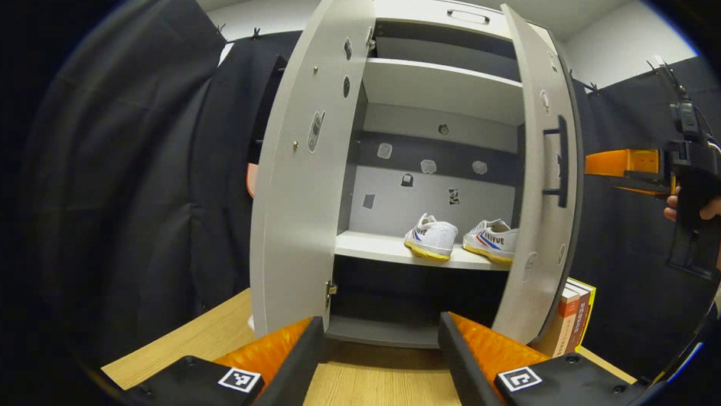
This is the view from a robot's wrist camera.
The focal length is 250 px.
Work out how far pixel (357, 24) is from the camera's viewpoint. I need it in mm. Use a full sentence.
The distance between the lens and pixel (357, 24) is 332 mm.
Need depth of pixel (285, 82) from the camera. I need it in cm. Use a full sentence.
From the viewpoint of this photo, pixel (285, 82) is 19.6 cm away.
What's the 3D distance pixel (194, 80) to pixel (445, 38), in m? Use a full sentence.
As the crow flies, pixel (194, 80) to pixel (445, 38) is 0.942 m.
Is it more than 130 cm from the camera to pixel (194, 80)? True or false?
false
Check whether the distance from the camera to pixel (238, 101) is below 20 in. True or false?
false
